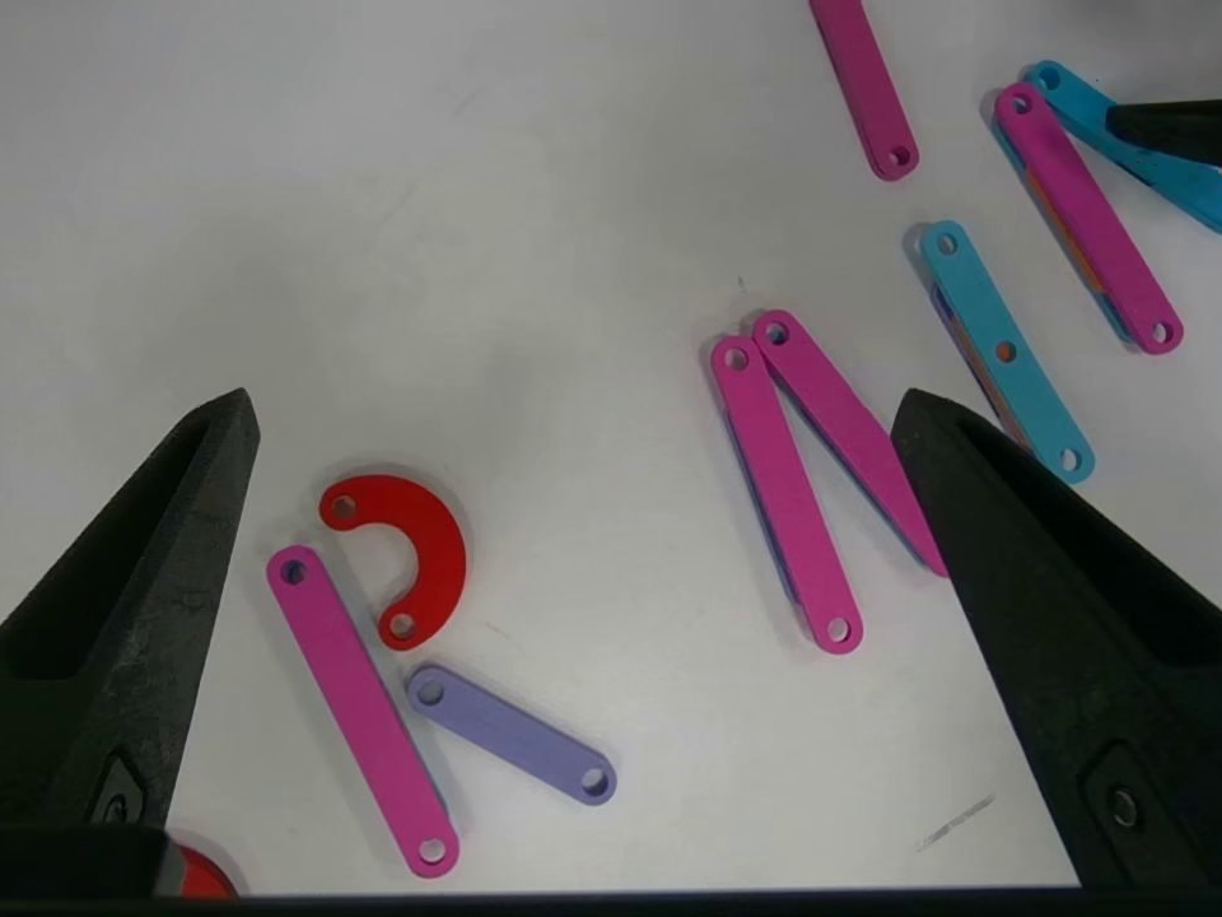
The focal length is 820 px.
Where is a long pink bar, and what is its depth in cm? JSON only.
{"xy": [1043, 148], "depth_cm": 34.2}
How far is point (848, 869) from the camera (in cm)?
31.8
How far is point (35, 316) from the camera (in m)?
0.317
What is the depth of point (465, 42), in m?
0.339
